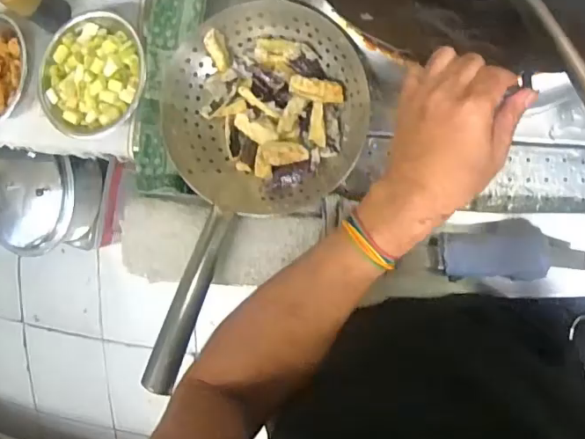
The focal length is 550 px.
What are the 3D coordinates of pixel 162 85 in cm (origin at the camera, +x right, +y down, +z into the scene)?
(-15.3, -14.4, 59.7)

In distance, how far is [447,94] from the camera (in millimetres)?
364

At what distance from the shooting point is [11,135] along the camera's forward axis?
0.705 m

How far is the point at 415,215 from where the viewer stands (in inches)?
14.97

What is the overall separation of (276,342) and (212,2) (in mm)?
453

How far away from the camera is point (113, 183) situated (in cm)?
112.9

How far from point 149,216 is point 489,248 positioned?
377 mm

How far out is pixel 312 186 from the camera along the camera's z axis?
59.2 cm

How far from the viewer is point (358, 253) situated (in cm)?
40.2

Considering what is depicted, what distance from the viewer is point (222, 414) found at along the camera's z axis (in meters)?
0.388

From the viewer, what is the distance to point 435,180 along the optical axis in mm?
371

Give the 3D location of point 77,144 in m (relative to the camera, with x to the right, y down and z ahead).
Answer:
(-0.292, -0.086, 0.682)

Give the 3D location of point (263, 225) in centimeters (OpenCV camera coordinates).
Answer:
(-3.2, 0.7, 59.7)

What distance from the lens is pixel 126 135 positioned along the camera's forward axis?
66.9 centimetres
